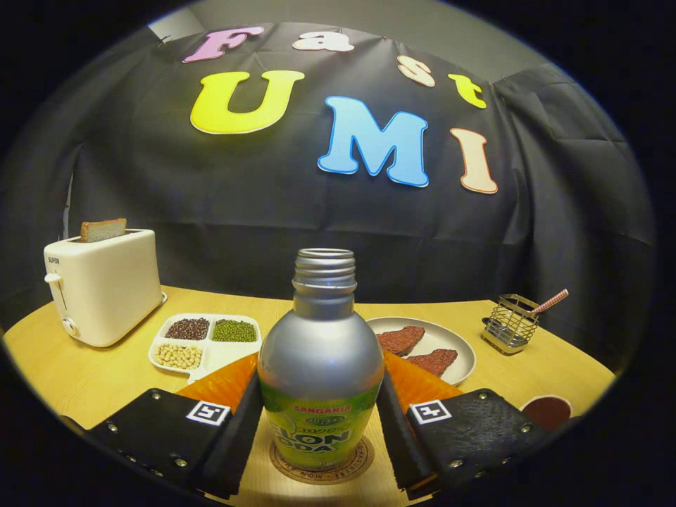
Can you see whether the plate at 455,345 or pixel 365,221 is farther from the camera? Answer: pixel 365,221
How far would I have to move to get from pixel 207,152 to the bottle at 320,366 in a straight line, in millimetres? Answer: roughly 571 mm
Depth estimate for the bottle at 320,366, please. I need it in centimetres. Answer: roughly 8.4 cm
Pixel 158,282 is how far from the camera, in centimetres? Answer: roughly 32.2 cm
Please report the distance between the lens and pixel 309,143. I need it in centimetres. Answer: roughly 50.0 cm
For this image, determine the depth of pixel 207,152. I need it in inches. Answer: roughly 17.2 in
